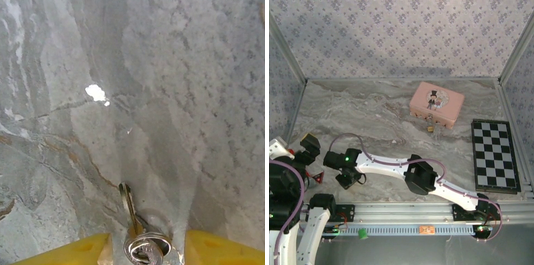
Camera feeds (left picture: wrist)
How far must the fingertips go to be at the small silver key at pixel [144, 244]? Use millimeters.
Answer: Around 2 mm
